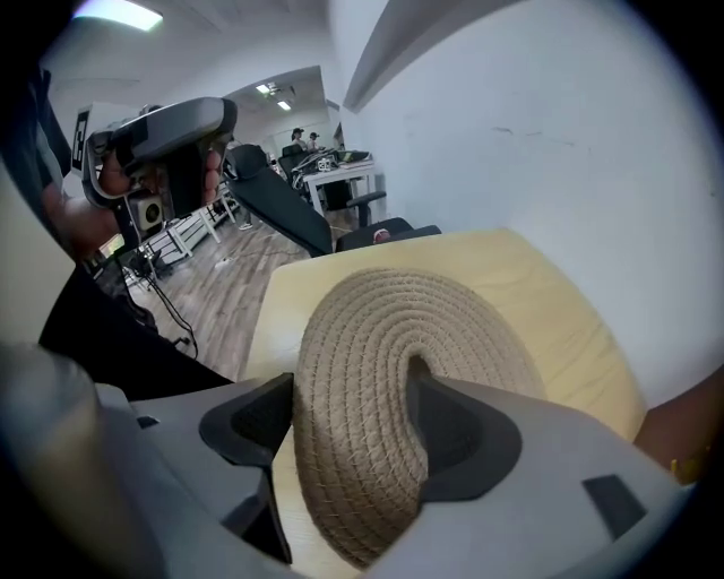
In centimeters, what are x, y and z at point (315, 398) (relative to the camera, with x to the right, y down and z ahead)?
(-2.4, 6.0, 8.5)

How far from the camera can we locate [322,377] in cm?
8.9

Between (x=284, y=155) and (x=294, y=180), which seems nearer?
(x=294, y=180)

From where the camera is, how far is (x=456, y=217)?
22.91 inches

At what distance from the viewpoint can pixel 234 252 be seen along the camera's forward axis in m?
2.226

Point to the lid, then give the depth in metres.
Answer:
[396,329], 0.104 metres

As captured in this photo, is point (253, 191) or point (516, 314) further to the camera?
point (253, 191)

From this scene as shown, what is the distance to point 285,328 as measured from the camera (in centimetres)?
24.8

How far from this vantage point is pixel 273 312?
27.4cm

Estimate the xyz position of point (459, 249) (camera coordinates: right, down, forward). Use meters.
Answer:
(0.205, -0.087, 0.313)

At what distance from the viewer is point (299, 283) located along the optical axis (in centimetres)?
31.4

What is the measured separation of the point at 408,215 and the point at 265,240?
84.21 inches

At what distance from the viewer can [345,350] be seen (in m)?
0.097

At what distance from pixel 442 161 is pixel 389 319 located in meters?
0.754

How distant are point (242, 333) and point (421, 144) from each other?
1.673 meters

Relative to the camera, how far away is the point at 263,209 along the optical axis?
43.7 centimetres

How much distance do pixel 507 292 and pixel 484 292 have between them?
43 mm

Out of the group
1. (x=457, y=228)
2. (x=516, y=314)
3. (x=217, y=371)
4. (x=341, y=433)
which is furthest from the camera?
(x=217, y=371)
